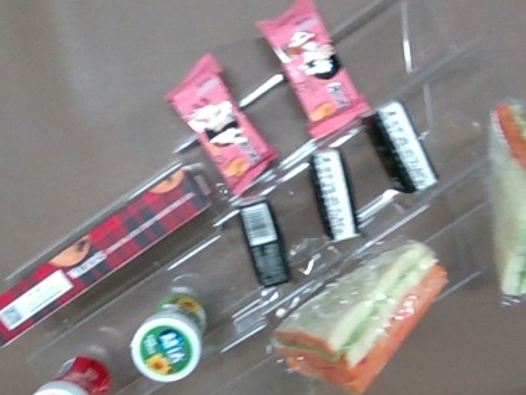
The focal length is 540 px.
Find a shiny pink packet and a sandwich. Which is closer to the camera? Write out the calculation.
Shiny pink packet: at (298, 37), depth ≈ 49.0 cm
Sandwich: at (342, 336), depth ≈ 35.0 cm
Compare the depths: 35.0 < 49.0
Closer: sandwich
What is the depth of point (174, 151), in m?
0.573
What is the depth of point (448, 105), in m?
0.561
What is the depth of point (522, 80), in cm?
55.5
